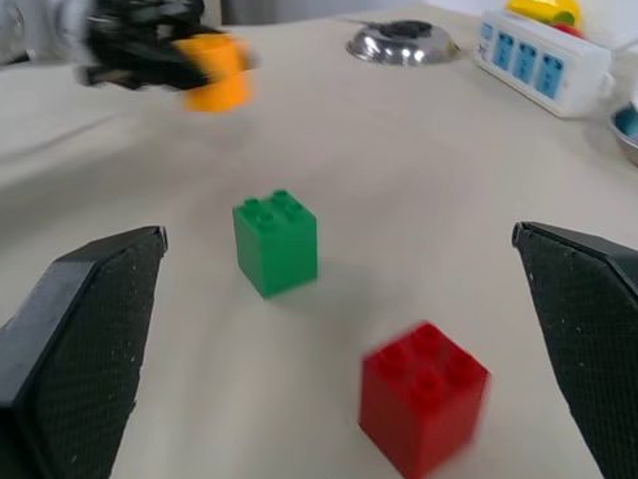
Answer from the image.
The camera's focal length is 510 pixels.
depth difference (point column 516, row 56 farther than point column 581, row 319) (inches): 16.2
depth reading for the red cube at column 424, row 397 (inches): 6.4
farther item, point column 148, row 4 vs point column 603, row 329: point column 148, row 4
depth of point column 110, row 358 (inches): 3.0
